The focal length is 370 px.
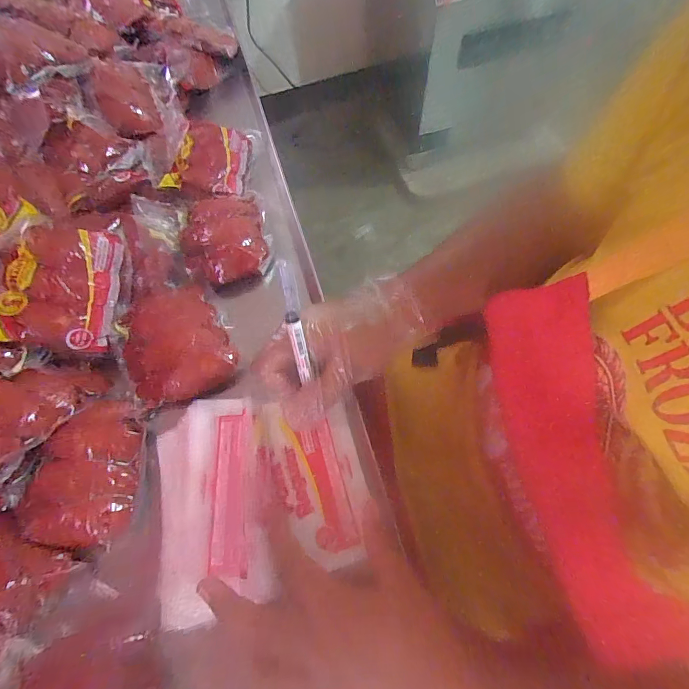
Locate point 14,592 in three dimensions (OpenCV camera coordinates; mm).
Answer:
(-269, 202, 303)

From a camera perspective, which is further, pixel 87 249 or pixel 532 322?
pixel 87 249

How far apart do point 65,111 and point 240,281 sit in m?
0.268

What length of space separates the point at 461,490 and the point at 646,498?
156 millimetres

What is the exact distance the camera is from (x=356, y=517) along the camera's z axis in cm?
33.3

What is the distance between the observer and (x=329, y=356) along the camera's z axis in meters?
0.313

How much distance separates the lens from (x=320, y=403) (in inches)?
12.29

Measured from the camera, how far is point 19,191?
1.227ft

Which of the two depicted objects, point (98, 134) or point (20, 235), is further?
point (98, 134)

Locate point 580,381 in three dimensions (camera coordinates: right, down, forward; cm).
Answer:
(18.2, 2.8, 28.6)

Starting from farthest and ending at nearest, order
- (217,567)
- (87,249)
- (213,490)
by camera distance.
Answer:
(87,249) → (213,490) → (217,567)

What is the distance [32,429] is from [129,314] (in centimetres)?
13.9

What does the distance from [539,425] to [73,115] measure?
582mm

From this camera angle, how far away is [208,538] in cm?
30.7

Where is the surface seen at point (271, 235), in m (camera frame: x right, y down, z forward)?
(-0.090, -0.133, 0.454)

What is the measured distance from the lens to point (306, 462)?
1.173 ft

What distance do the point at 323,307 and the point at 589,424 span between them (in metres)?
0.230

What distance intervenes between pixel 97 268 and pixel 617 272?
455mm

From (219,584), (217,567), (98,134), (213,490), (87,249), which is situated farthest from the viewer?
(98,134)

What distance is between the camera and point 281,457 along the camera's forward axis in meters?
0.355

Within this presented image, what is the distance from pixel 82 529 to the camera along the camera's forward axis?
0.317 metres

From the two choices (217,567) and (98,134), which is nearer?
(217,567)

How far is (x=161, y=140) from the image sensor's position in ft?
1.623
